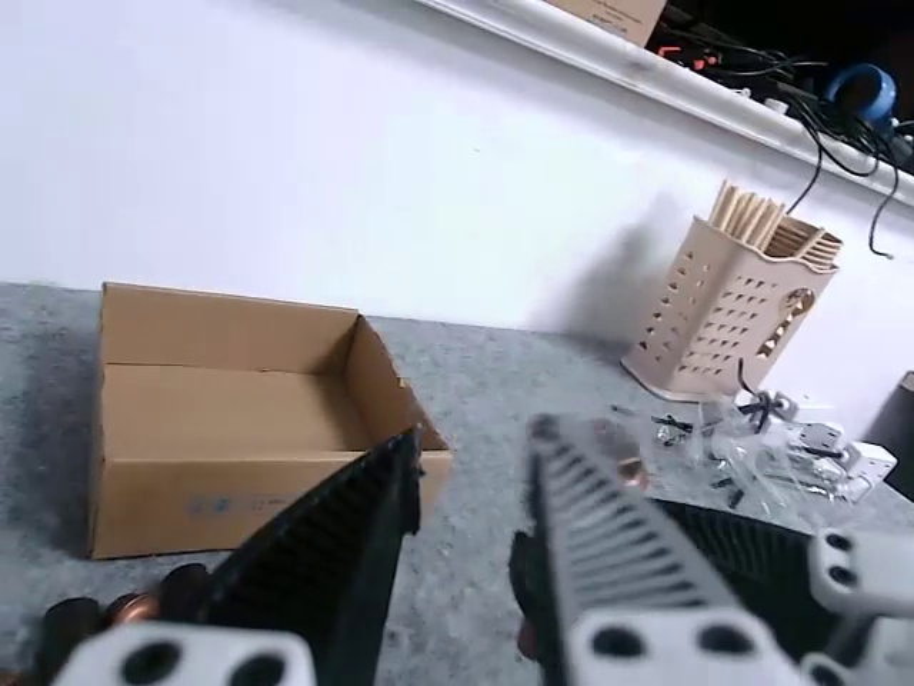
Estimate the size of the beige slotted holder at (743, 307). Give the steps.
True size ≈ 15.5 cm
Opposite edges: (685, 399), (762, 252)
Size in pixels = sqrt((762 - 685)^2 + (399 - 252)^2) = 166 px
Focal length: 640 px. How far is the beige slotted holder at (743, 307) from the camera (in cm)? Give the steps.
Distance from the camera = focal length * true size / size in pixels = 640 * 15.5 / 166 = 59.8 cm
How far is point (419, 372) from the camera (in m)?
0.495
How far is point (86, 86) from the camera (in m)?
0.382
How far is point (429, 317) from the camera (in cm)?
58.9
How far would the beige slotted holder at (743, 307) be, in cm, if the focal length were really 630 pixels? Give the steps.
Distance from the camera = focal length * true size / size in pixels = 630 * 15.5 / 166 = 58.8 cm
